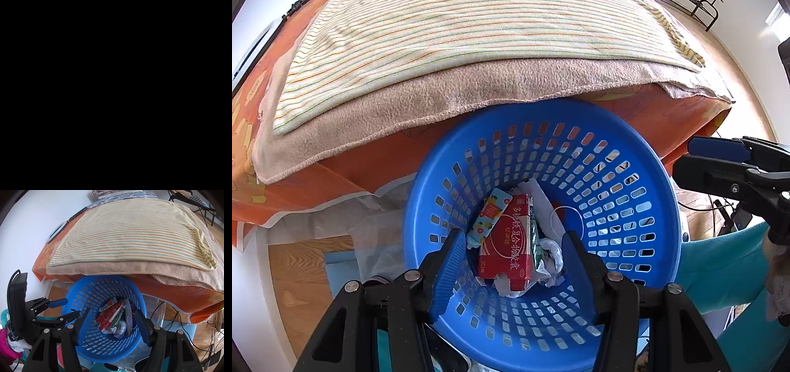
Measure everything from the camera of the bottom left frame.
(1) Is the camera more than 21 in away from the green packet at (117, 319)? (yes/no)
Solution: No.
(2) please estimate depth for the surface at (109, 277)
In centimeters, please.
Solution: 25.0
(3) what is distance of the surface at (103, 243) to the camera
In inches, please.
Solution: 7.6
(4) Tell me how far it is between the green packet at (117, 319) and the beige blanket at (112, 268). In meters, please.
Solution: 0.266
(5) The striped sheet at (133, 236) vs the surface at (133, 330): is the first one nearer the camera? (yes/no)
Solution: Yes.
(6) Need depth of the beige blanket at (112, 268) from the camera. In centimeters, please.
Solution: 16.2
